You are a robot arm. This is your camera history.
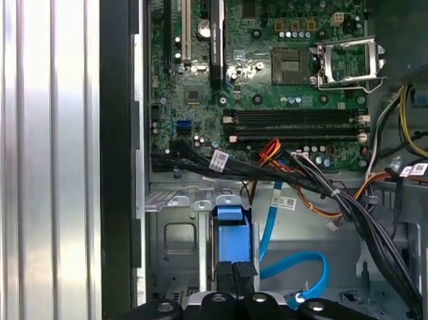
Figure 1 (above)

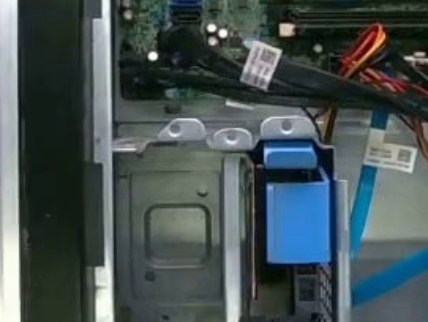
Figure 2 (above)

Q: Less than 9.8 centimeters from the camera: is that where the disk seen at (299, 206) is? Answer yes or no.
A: no
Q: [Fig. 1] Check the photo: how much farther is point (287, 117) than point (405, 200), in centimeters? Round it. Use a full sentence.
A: With point (405, 200) set to zero depth, point (287, 117) sits at 6 centimeters.
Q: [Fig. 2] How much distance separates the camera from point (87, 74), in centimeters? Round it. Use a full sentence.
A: From where the picture was taken, point (87, 74) is about 19 centimeters away.
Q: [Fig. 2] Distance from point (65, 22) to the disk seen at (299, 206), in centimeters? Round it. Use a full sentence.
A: The distance from the disk seen at (299, 206) to point (65, 22) is 9 centimeters.
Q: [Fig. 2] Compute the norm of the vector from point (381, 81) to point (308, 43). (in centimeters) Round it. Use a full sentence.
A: Between point (381, 81) and point (308, 43), the distance is 6 centimeters.
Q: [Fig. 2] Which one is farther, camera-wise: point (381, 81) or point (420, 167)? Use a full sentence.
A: Of the two, point (381, 81) and point (420, 167), the farther is point (420, 167).
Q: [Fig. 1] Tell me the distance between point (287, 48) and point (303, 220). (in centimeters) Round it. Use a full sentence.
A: distance from point (287, 48) to point (303, 220) is roughly 20 centimeters
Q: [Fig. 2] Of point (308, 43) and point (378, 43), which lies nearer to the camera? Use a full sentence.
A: Of point (308, 43) and point (378, 43), nearest the camera position is point (378, 43).
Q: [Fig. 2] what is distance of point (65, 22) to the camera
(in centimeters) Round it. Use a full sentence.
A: The distance from the camera to point (65, 22) is 19 centimeters.
